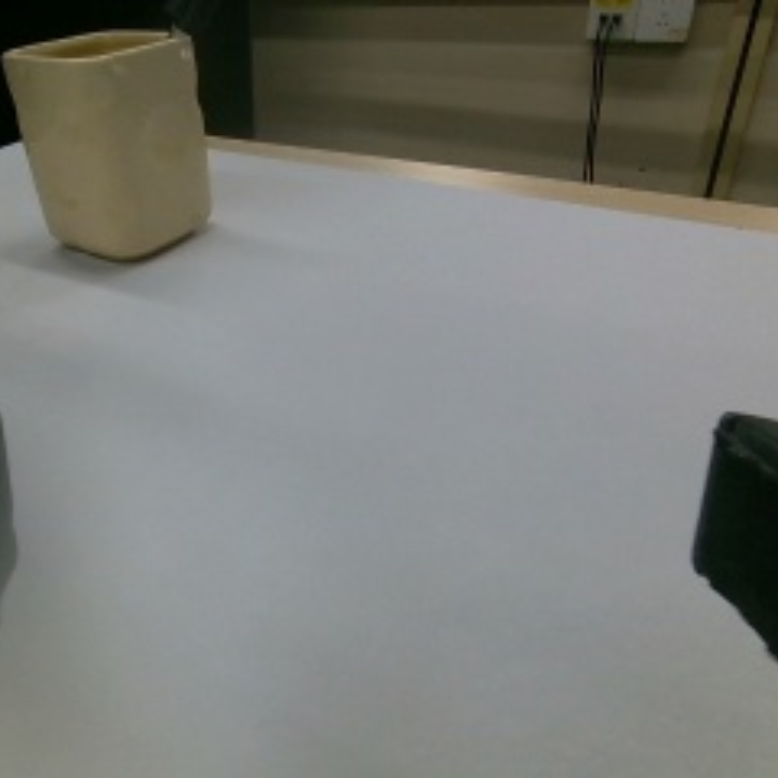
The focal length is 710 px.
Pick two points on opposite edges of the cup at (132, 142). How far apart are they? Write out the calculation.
Actual size ≈ 9.6 cm
Opposite edges: (31, 161), (203, 129)
Size in pixels = √((203 − 31)² + (161 − 129)²) = 175 px
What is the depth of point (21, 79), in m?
0.362
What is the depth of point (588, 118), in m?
1.367
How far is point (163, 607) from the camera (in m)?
0.197
